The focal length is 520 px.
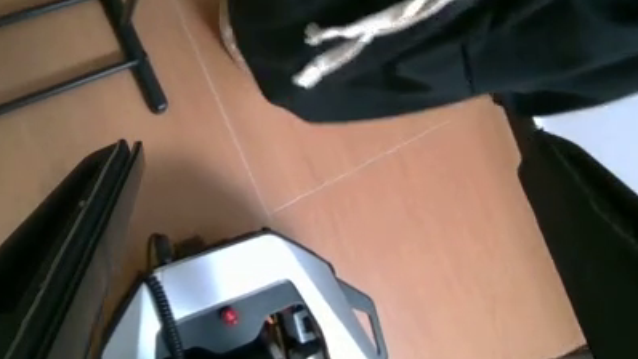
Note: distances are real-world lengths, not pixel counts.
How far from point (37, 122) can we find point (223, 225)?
460mm

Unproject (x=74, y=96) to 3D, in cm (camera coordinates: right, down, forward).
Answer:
(-53.4, -18.1, 110.0)

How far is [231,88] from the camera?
125.7 centimetres

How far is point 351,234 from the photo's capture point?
139.5 centimetres

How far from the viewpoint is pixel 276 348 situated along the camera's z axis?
104.9cm

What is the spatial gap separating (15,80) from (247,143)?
0.519 meters

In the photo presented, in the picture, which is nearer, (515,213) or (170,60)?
(170,60)

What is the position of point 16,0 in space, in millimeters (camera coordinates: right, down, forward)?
(-620, -367, 1022)

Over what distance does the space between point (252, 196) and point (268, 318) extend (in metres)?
0.337

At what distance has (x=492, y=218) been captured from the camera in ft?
5.252

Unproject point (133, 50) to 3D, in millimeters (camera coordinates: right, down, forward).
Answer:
(-411, -287, 1124)

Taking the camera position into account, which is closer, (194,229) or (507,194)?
(194,229)

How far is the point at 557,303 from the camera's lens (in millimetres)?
1677

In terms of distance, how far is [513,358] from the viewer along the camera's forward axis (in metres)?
1.587

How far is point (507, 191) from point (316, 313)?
0.879 meters

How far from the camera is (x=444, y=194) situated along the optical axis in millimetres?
1540

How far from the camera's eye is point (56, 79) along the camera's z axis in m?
1.054

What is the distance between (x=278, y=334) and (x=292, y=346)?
0.041 meters

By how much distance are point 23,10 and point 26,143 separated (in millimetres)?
274

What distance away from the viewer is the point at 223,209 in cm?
121.6
